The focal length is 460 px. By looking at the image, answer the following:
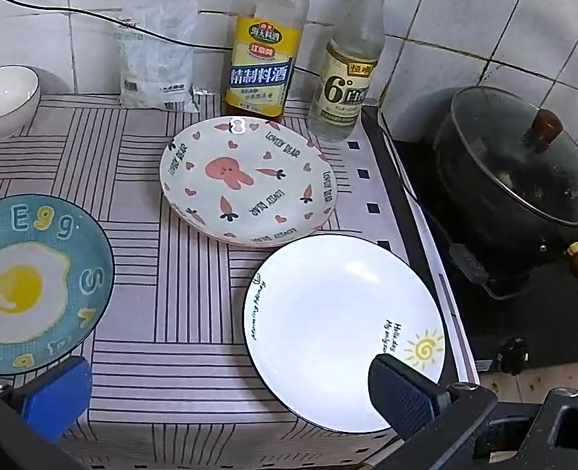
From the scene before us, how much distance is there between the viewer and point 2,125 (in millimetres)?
455

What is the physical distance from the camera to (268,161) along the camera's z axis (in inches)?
21.58

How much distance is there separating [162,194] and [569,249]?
0.452 metres

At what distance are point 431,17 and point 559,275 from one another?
0.411 meters

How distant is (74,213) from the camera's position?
417mm

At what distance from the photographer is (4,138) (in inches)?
19.72

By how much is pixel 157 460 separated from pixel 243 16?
18.87 inches

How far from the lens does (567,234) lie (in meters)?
0.464

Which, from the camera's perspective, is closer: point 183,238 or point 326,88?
point 183,238

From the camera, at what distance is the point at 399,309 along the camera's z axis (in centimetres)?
45.2

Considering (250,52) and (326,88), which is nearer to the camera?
(250,52)

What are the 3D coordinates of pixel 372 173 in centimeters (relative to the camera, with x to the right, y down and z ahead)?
(10.9, -8.0, 59.2)

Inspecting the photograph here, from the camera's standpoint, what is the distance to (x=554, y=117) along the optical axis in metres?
0.495

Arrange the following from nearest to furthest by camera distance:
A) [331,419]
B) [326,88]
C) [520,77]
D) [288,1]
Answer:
[331,419] → [288,1] → [326,88] → [520,77]

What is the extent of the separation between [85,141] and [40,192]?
97 mm

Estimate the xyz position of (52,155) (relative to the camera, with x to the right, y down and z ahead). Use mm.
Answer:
(-281, -100, 499)

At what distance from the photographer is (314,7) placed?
53.5 cm

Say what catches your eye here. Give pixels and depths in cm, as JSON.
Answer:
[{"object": "bunny plate", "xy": [248, 180], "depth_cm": 52.4}, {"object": "white plate", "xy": [336, 324], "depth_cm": 43.0}]
